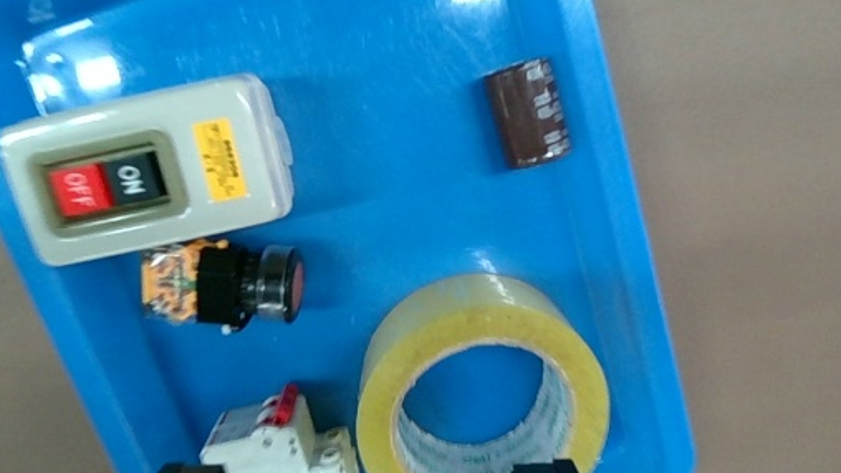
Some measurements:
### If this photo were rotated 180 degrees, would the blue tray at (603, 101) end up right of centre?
no

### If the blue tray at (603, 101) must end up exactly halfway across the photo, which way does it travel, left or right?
left

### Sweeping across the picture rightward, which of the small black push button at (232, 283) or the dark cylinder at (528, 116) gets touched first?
the small black push button

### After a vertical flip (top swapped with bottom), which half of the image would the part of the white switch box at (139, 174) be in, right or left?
left

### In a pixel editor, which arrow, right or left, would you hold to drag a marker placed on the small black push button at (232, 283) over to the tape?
right

